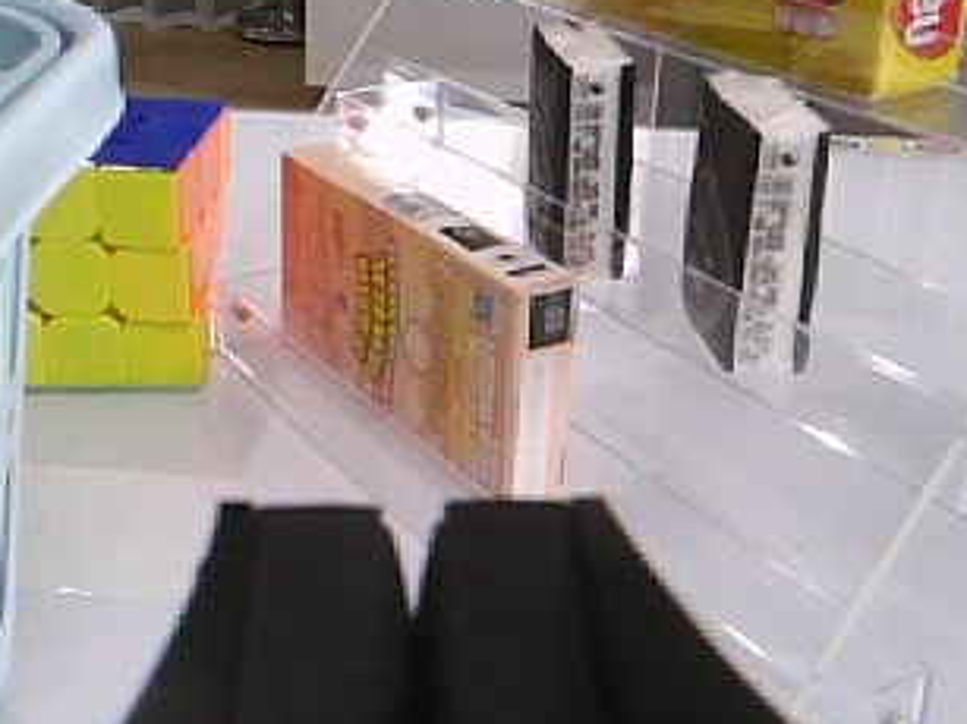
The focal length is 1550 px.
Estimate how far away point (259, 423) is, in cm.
56.4
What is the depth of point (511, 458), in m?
0.49
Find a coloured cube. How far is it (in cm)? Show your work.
Pixel: (124, 247)
Endpoints: (126, 384), (133, 98)
Size in the image = sqrt((133 - 126)^2 + (384 - 98)^2) = 286 px
True size ≈ 11.2 cm
Depth = focal length * true size / size in the image = 1550 * 11.2 / 286 = 60.7 cm
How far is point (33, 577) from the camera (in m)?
0.47
